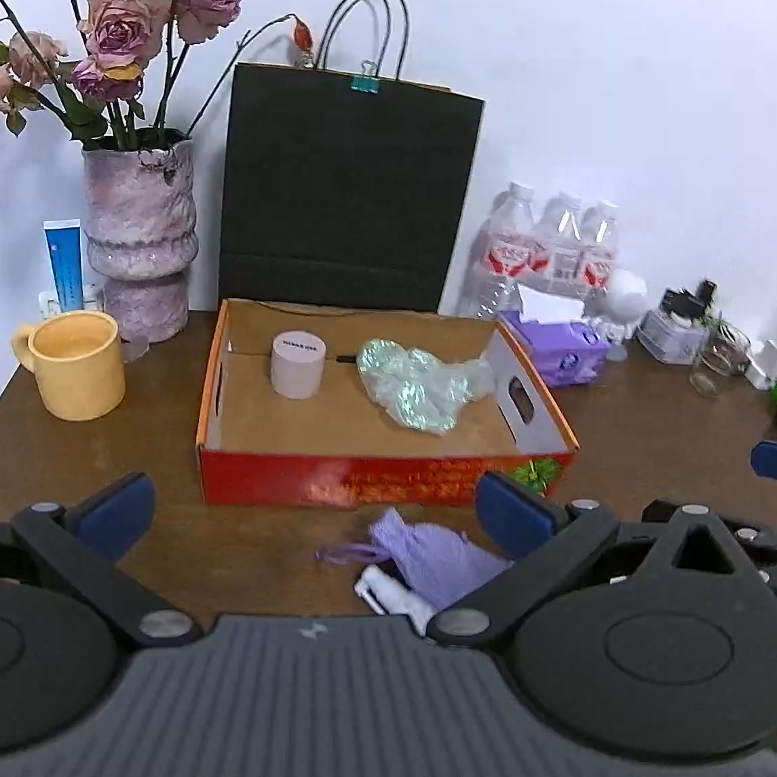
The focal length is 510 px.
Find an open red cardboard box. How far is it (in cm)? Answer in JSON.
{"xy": [375, 479], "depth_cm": 39.3}
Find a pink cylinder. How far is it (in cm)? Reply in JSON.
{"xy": [298, 365], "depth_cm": 50.3}
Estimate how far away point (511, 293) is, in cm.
62.2
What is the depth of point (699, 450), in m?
0.52
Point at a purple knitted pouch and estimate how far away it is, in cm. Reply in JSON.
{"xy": [433, 557], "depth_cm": 33.7}
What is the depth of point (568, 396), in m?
0.59
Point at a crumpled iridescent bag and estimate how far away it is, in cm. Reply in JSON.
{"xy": [416, 385], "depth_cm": 49.6}
